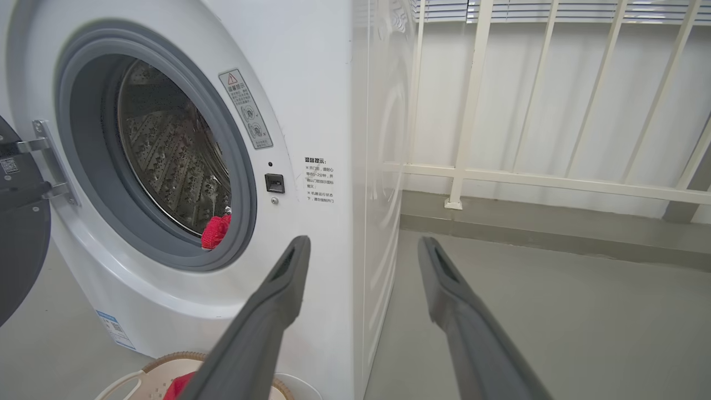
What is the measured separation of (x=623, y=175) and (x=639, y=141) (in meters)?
0.15

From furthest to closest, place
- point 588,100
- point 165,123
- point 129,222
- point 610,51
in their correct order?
point 588,100, point 610,51, point 165,123, point 129,222

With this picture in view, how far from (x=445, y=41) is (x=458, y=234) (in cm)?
82.1

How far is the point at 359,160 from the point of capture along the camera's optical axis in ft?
1.00

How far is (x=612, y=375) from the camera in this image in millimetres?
623

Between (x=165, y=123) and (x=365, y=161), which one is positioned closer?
(x=365, y=161)

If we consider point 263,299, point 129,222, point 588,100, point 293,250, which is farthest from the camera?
point 588,100

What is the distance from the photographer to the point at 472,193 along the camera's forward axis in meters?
1.39

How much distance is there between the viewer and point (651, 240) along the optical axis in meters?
1.02

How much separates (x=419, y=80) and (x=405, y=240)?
71.9cm

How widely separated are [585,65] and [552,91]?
0.444ft

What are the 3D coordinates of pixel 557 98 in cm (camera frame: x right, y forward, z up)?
(83.7, 108.7, 50.9)

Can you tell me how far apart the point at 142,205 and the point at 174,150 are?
0.26 metres

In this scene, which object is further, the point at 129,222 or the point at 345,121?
the point at 129,222

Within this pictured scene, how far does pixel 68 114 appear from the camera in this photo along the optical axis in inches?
15.70

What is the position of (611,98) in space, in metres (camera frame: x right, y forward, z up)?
(1.012, 1.015, 0.485)

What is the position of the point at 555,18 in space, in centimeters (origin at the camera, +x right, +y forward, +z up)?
(73.5, 94.3, 74.2)

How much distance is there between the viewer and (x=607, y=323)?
2.522 feet

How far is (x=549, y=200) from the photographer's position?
4.240ft

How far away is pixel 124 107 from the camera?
1.620ft

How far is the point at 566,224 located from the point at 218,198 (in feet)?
4.49

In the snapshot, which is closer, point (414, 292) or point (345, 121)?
point (345, 121)

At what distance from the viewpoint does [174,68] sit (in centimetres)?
31.4
